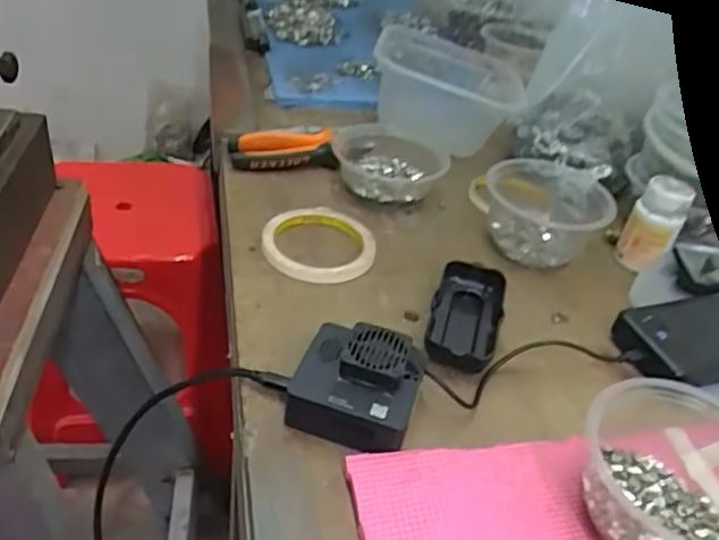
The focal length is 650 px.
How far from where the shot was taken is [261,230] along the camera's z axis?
1.870ft

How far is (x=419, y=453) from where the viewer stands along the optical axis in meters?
0.40

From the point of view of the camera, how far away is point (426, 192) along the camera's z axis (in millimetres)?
629

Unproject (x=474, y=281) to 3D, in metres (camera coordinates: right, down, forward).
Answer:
(0.094, 0.010, 0.533)

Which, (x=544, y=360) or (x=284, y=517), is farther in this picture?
(x=544, y=360)

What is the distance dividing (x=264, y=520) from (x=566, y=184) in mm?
476

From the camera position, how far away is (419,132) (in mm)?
745

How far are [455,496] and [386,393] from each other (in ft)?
0.24

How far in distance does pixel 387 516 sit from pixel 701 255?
434 millimetres

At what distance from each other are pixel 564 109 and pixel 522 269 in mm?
244

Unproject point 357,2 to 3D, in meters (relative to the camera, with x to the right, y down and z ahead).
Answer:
(-0.003, -0.440, 1.071)

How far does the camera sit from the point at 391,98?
2.363 feet

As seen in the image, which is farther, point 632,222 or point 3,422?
point 632,222

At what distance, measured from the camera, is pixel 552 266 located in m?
0.59

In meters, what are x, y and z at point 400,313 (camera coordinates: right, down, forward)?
(0.033, 0.035, 0.519)

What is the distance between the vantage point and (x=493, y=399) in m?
0.45

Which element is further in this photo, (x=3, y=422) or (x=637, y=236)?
(x=637, y=236)

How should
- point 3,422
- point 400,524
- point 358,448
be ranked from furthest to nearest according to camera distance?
point 3,422 > point 358,448 > point 400,524

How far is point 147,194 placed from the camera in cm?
100.1

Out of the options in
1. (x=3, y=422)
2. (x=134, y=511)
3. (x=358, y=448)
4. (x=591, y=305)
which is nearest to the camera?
(x=358, y=448)

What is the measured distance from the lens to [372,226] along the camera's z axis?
60.2 cm

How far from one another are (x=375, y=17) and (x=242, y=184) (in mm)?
623

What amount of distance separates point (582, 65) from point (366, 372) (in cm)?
45.0
